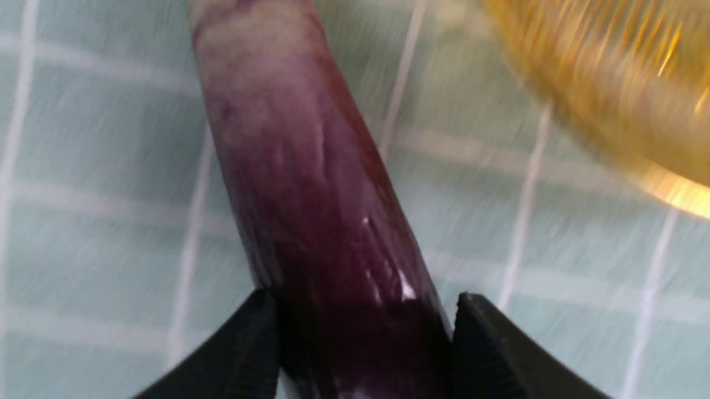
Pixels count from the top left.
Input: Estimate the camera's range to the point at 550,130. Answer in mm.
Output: 147 millimeters
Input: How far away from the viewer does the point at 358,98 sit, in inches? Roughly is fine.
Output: 5 inches
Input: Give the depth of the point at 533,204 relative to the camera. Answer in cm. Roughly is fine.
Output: 15 centimeters
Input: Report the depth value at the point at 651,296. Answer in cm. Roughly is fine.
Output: 16 centimeters
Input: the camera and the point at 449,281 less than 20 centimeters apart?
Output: Yes
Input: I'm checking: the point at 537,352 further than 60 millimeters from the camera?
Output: Yes
